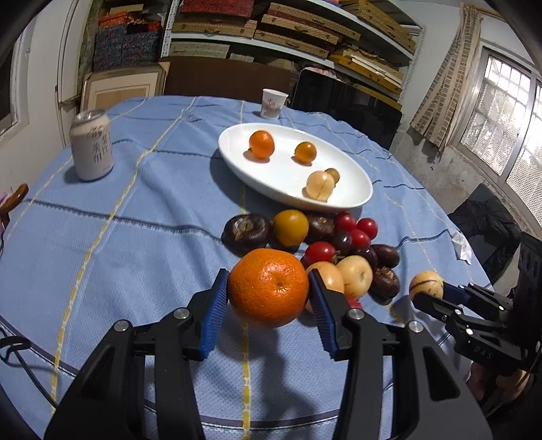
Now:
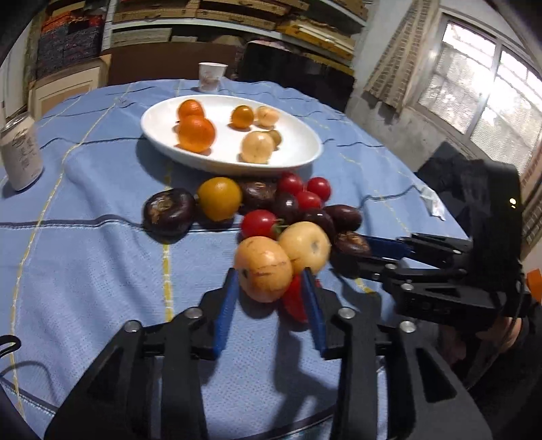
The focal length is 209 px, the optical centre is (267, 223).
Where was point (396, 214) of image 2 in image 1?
[428, 255]
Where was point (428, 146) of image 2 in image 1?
[466, 187]
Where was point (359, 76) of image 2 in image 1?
[406, 111]
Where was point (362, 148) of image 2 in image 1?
[405, 190]
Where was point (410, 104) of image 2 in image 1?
[452, 143]
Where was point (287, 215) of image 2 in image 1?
[343, 248]
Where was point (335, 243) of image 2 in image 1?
[374, 275]
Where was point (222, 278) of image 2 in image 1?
hidden
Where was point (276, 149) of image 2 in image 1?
[335, 187]
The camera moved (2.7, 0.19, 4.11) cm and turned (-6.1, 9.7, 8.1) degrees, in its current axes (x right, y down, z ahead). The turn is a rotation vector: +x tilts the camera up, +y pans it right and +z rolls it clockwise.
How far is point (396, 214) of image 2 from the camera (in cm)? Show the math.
Same point in image 1: (428, 255)
Lens distortion: too large to triangulate
Estimated depth ≈ 27.6 cm
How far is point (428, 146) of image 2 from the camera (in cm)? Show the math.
Same point in image 1: (466, 187)
Lens distortion: too large to triangulate
Estimated depth ≈ 106.9 cm
